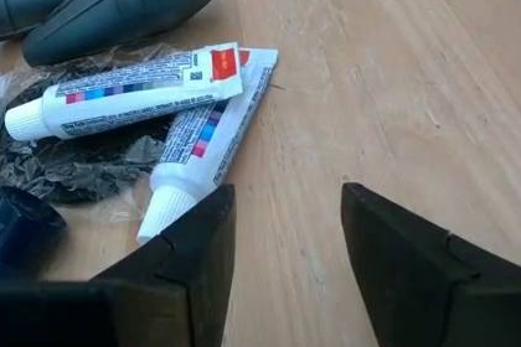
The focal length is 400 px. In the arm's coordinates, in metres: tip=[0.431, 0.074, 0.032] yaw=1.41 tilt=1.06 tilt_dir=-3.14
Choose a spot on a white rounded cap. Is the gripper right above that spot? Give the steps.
White rounded cap: at (25, 124)
Where the gripper would land: (307, 246)
Offset right in the image ≈ -0.108 m
Offset up in the image ≈ 0.053 m
Image right, in the arm's axes = (cos(yaw), sin(yaw)) = (cos(1.41), sin(1.41)) = (0.160, 0.987)
Image up, in the arm's axes = (-sin(yaw), cos(yaw)) = (-0.987, 0.160)
Move = offset right × image right + offset up × image up = -0.108 × (0.160, 0.987) + 0.053 × (-0.987, 0.160) = (-0.070, -0.098) m
New position = tip + move = (0.431, 0.074) + (-0.070, -0.098) = (0.361, -0.024) m
Length of the move = √((-0.070)² + (-0.098)²) = 0.120 m
Lined up (within 0.02 m)? 0.120 ≥ 0.02, so no
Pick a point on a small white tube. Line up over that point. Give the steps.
Small white tube: at (210, 128)
Where the gripper would land: (307, 246)
Offset right in the image ≈ -0.029 m
Offset up in the image ≈ 0.042 m
Image right, in the arm's axes = (cos(yaw), sin(yaw)) = (cos(1.41), sin(1.41)) = (0.160, 0.987)
Image up, in the arm's axes = (-sin(yaw), cos(yaw)) = (-0.987, 0.160)
Move = offset right × image right + offset up × image up = -0.029 × (0.160, 0.987) + 0.042 × (-0.987, 0.160) = (-0.046, -0.022) m
New position = tip + move = (0.431, 0.074) + (-0.046, -0.022) = (0.385, 0.052) m
Length of the move = √((-0.046)² + (-0.022)²) = 0.051 m
Already lined up (within 0.02 m)? 0.051 ≥ 0.02, so no
